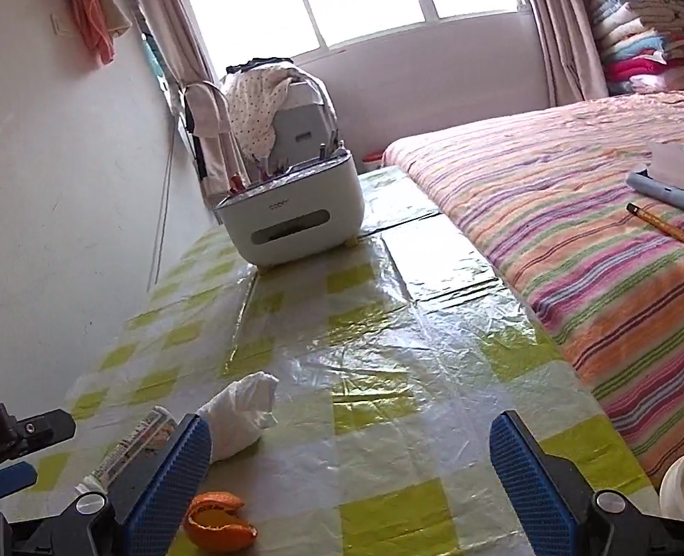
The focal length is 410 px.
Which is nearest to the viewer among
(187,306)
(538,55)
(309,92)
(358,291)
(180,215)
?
(358,291)

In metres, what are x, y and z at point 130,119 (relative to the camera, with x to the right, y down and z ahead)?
(-0.722, -0.557, 1.198)

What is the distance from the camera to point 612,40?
1.859 metres

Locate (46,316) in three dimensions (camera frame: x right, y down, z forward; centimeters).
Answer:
(-60.5, 6.4, 67.6)

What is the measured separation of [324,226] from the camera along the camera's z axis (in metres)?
0.546

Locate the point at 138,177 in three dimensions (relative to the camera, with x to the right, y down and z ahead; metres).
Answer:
(-0.658, -0.339, 1.187)

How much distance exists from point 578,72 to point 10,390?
10.177ft

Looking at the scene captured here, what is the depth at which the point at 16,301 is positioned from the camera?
23.67 inches

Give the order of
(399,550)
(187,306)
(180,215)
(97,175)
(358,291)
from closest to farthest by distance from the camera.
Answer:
(399,550) < (358,291) < (187,306) < (97,175) < (180,215)

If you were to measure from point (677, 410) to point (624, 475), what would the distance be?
167 mm

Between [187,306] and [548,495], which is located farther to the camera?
[187,306]

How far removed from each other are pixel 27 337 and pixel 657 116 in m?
1.611

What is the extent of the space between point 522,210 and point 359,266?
22.1 centimetres

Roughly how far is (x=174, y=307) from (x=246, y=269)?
0.428 ft

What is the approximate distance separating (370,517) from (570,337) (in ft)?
0.693

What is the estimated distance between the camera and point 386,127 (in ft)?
8.487

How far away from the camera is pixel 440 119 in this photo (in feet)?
8.388

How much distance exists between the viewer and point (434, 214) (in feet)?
1.932

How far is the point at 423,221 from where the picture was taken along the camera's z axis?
572mm

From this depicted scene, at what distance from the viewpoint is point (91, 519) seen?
59 millimetres

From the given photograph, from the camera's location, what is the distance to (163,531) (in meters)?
0.073

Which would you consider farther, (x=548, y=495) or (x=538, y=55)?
(x=538, y=55)

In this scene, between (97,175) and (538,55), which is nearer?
(97,175)
